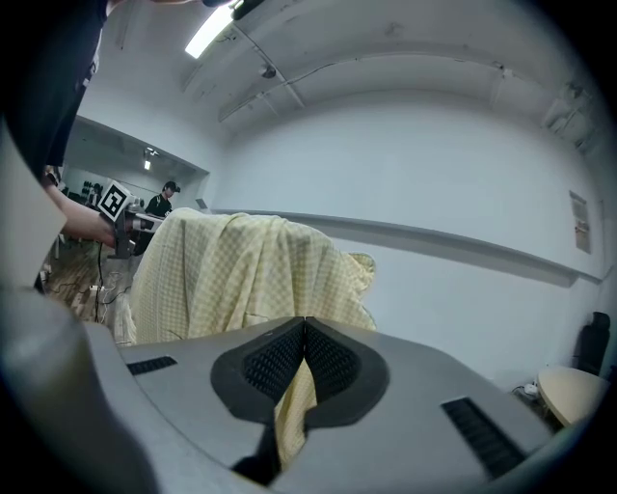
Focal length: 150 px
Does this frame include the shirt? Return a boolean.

True

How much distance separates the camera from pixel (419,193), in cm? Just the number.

88.8

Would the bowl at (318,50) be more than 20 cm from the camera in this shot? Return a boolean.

Bowl not found.

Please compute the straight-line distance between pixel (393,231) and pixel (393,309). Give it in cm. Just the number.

61.1

